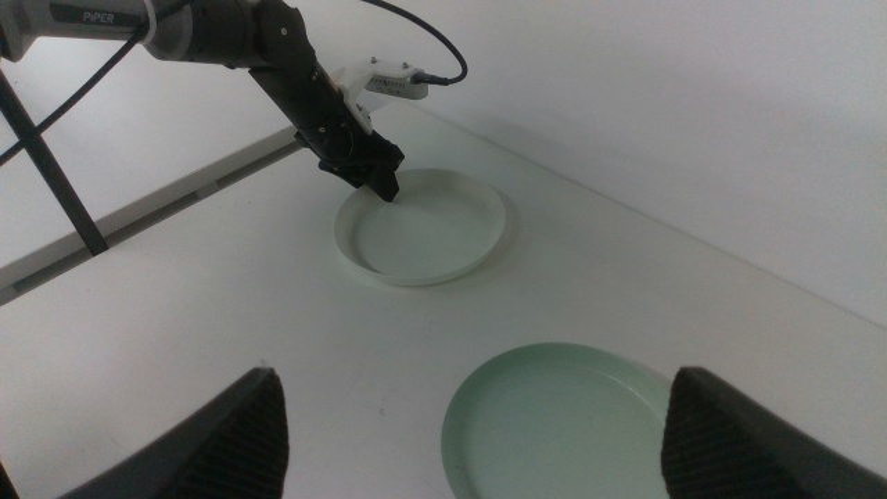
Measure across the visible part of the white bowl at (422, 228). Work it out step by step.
Actual span: about 18.7 cm
Opposite edges: (334, 227), (509, 227)
Apparent span = 509 - 334 = 175 px
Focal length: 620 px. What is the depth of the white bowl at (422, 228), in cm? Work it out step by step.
Depth = focal length * actual span / apparent span = 620 * 18.7 / 175 = 66.3 cm
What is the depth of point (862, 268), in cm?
53.2
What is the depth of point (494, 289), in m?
0.614
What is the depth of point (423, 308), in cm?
59.8
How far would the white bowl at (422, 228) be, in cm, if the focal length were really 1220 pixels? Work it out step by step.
Depth = focal length * actual span / apparent span = 1220 * 18.7 / 175 = 130.4 cm
